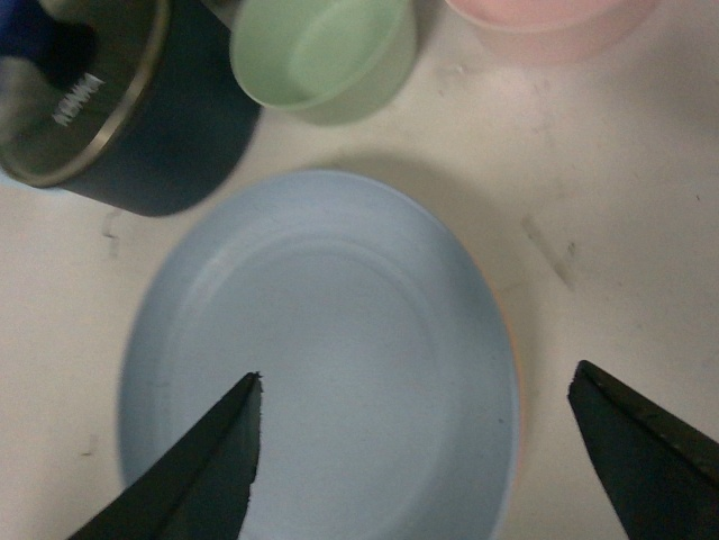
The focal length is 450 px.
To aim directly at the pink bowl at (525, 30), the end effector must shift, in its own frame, up.
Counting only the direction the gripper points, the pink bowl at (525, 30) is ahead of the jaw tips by 14.8 centimeters.
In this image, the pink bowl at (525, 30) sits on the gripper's right.
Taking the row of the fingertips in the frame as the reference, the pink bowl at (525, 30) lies above it.
